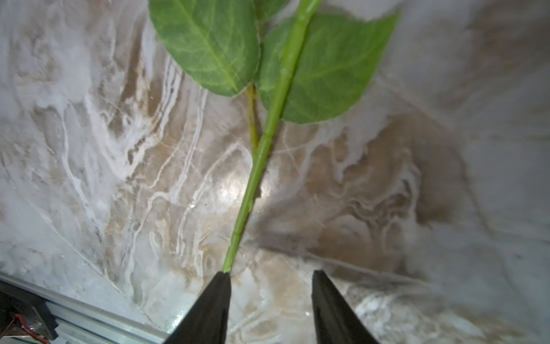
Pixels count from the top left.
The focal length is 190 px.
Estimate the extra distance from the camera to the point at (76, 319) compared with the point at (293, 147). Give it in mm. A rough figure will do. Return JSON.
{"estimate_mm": 159}
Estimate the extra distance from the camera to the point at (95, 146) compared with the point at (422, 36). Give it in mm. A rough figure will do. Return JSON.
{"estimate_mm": 67}
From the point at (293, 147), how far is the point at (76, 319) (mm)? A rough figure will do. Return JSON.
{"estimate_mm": 354}
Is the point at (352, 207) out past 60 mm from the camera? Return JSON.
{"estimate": true}
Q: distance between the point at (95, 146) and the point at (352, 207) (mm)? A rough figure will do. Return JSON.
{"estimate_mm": 161}
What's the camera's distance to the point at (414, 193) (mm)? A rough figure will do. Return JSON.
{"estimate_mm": 76}
